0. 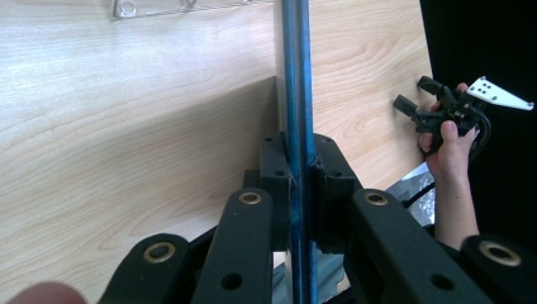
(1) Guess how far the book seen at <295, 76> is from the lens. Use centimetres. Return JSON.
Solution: {"value_cm": 9.3}
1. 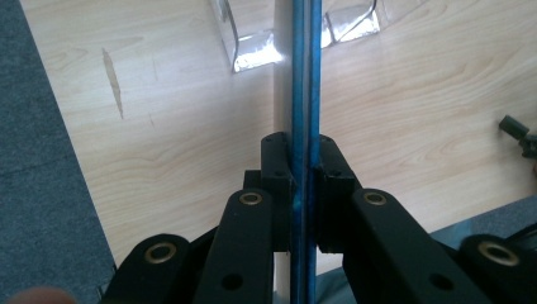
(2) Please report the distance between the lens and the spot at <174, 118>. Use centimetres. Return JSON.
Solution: {"value_cm": 37.8}
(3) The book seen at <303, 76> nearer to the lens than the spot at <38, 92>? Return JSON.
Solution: {"value": true}
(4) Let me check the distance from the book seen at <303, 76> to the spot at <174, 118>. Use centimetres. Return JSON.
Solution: {"value_cm": 32.1}
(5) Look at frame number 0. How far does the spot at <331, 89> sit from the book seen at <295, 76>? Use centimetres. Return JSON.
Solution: {"value_cm": 34.9}
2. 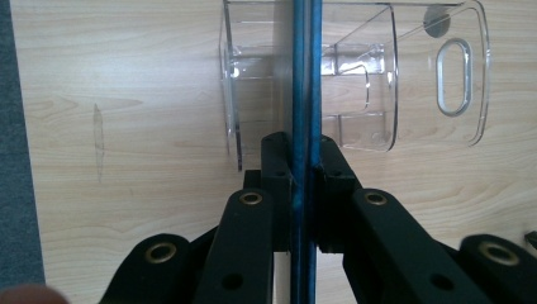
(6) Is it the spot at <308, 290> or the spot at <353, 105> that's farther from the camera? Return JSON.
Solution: {"value": "spot at <353, 105>"}
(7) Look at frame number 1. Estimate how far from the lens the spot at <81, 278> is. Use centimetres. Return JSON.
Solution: {"value_cm": 100.7}
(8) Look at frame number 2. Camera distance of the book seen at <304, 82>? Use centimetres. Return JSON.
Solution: {"value_cm": 9.0}
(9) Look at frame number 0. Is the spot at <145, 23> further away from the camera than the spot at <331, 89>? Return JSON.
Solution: {"value": false}
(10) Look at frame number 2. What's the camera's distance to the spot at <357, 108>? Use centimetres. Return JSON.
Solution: {"value_cm": 39.5}
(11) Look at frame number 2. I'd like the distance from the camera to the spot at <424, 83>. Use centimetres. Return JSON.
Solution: {"value_cm": 41.5}
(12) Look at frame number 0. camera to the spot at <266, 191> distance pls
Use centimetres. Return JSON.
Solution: {"value_cm": 8.6}
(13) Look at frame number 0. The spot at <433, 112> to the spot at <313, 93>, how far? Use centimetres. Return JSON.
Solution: {"value_cm": 23.5}
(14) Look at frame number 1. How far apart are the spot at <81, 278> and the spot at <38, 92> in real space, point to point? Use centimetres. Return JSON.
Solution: {"value_cm": 68.2}
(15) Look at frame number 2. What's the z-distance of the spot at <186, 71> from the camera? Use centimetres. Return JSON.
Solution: {"value_cm": 34.3}
